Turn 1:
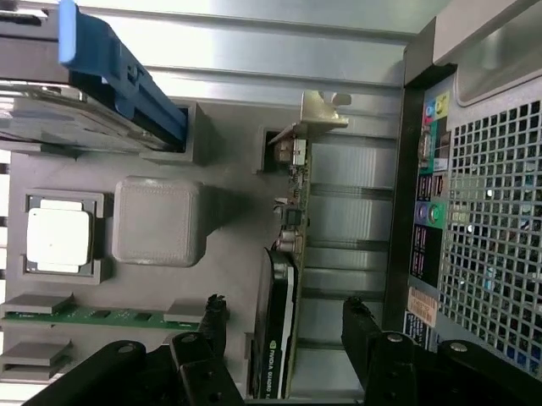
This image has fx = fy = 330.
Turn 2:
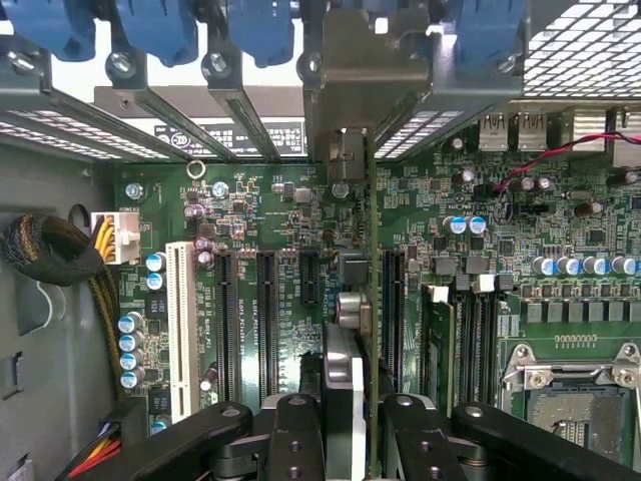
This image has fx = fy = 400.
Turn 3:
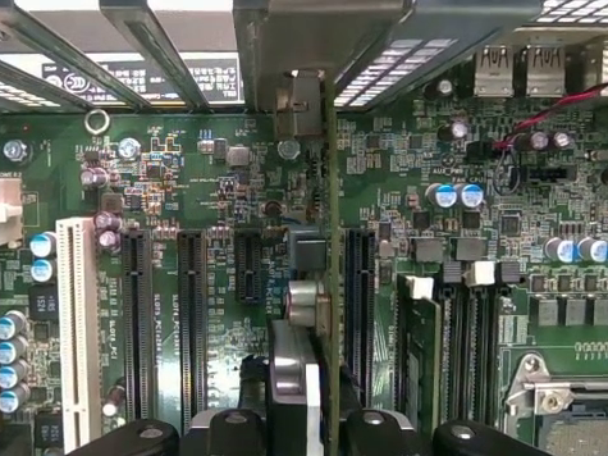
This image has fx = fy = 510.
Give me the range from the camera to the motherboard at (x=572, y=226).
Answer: Approx. 0.197 m.
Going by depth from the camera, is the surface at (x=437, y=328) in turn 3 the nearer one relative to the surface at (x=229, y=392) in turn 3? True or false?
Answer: True.
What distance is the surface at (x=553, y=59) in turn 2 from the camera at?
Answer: Approx. 0.116 m.
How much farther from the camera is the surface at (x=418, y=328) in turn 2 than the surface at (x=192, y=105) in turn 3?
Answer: 0.028 m.
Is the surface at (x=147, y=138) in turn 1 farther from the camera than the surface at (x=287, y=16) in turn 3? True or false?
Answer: True.
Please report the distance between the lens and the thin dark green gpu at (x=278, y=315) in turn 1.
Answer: Approx. 0.174 m.
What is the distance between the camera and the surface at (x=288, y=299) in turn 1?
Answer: Approx. 0.173 m.
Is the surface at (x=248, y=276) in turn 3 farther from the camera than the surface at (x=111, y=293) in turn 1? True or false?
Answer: False.
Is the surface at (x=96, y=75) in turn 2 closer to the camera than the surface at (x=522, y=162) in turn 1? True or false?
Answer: True.
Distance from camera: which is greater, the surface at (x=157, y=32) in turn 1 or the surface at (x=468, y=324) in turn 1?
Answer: The surface at (x=157, y=32) in turn 1.
